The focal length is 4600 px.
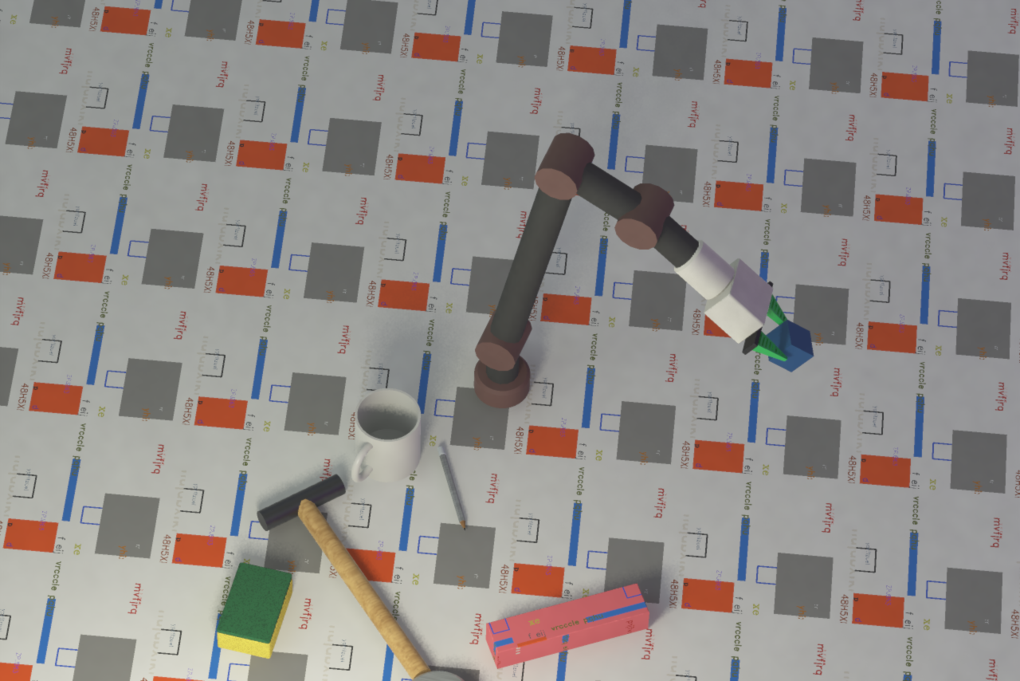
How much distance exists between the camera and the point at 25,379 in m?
5.751

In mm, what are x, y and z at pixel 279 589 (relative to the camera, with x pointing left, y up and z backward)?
(277, -299, -5526)

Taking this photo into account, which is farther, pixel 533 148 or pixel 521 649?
pixel 533 148

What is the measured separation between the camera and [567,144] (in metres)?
5.352

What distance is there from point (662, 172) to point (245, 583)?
0.848 m

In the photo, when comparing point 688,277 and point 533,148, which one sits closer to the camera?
point 688,277

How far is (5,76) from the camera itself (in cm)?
604.2

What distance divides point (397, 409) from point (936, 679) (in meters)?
0.742

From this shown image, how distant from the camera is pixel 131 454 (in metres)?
5.687

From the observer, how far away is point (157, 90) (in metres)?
6.034

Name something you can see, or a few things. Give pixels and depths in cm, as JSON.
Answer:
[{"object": "mug", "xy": [386, 436], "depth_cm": 570.7}, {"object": "box", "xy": [566, 626], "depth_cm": 550.7}]

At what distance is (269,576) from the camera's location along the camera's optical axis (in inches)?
217.97

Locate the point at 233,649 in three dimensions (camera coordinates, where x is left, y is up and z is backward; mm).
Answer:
(331, -370, -5514)

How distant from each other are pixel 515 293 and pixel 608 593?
379 millimetres

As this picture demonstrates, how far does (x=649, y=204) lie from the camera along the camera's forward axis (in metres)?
5.371

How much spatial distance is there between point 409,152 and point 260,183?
7.88 inches

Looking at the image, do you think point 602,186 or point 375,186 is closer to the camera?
point 602,186

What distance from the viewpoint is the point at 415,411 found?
5.646 meters
